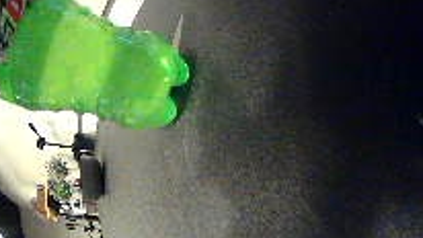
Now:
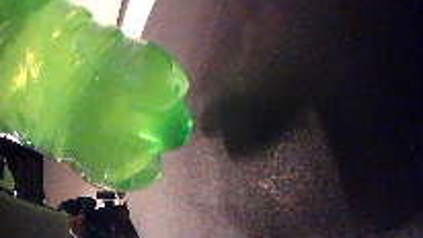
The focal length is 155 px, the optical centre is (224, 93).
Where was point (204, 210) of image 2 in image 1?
[139, 198]
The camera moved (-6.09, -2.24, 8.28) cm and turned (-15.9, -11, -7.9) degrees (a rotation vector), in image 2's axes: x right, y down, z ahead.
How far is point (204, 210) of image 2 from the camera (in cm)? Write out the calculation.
Same point in image 1: (139, 198)
Lens distortion: too large to triangulate
Depth by eye: about 9.3 cm
